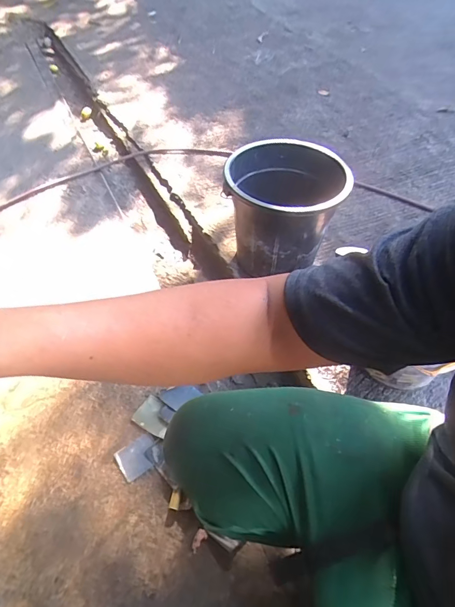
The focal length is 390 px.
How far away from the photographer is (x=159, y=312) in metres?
0.320

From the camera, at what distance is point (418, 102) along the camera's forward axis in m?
1.638

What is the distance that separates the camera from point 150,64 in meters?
2.096

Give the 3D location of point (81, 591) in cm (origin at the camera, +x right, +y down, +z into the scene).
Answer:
(-25.2, 49.8, 67.3)

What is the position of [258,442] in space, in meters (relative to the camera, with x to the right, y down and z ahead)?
(0.037, 0.168, 0.473)

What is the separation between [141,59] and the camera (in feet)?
6.829

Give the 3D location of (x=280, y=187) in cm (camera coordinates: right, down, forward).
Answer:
(15.0, -32.8, 110.1)

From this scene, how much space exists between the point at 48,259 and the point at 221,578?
3.213 feet

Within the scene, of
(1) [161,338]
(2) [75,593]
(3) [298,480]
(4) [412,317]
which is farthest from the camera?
(2) [75,593]

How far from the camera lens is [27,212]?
1.333 meters

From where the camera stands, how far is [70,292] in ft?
3.833

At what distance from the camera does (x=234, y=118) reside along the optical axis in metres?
1.694

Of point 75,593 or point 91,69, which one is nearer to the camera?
point 75,593

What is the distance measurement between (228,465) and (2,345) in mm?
300

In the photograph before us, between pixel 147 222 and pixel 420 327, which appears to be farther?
pixel 147 222

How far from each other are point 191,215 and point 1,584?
1.016 meters

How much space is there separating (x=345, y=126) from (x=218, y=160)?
0.543 metres

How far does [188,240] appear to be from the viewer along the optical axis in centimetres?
125.7

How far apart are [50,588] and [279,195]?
3.379 feet

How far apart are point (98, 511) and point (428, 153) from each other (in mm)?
1544

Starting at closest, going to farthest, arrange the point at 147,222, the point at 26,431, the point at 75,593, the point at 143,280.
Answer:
the point at 75,593 < the point at 26,431 < the point at 143,280 < the point at 147,222

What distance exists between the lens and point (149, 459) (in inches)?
31.91
